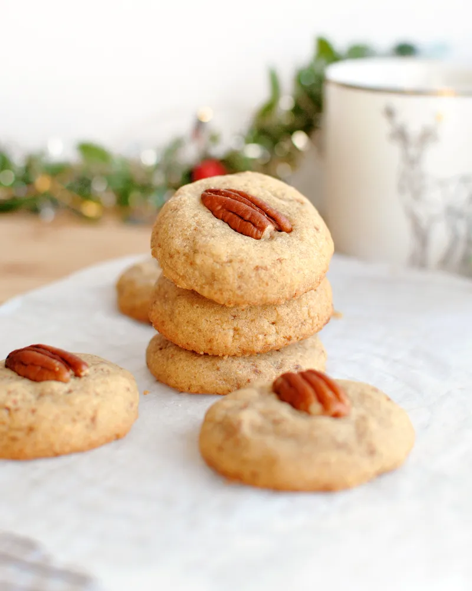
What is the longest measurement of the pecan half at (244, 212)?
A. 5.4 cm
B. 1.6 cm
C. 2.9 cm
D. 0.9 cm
C
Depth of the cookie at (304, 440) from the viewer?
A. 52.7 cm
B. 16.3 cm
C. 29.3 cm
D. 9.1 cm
C
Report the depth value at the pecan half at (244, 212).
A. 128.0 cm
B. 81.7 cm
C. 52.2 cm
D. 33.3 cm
D
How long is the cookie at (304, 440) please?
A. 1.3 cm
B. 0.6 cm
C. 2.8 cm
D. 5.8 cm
D
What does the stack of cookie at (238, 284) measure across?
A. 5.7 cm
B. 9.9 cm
A
